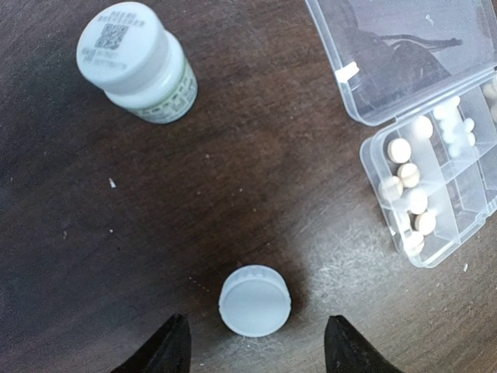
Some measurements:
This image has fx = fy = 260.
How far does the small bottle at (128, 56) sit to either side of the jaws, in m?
Left by 0.033 m
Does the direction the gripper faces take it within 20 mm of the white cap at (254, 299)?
Yes
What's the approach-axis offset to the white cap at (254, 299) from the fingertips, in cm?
0.9 cm
